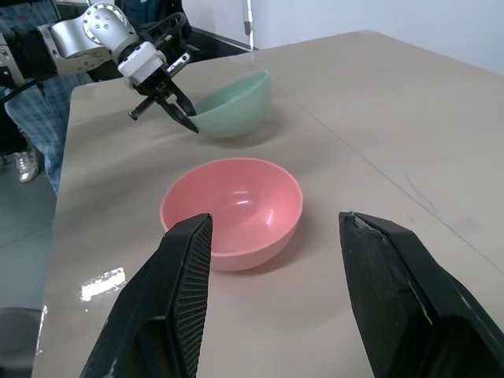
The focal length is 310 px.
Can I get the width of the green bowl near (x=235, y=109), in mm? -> about 117mm
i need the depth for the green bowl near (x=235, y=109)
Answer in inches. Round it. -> about 16in
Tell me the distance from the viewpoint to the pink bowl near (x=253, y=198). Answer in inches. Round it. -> about 14in
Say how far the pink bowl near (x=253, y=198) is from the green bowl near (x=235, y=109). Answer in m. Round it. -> about 0.14m
